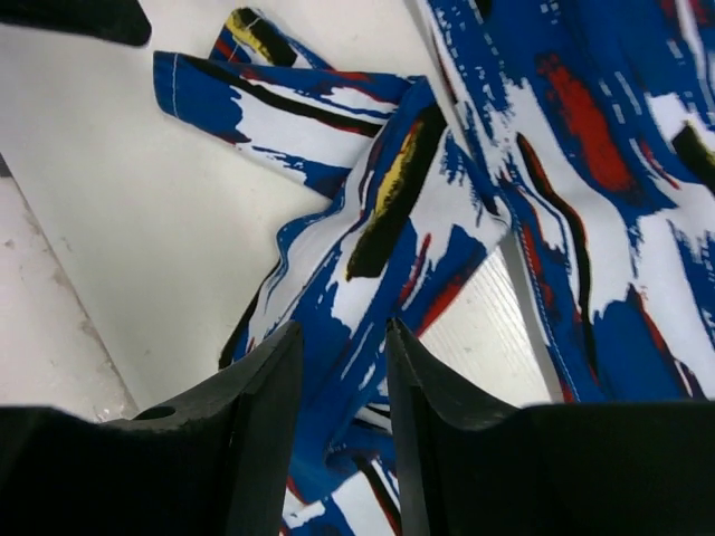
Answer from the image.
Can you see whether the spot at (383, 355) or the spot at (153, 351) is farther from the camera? The spot at (153, 351)
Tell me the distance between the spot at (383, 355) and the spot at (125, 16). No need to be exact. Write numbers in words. Twenty centimetres
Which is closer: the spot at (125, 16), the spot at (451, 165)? The spot at (125, 16)
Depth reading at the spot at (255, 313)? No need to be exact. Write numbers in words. Thirty centimetres
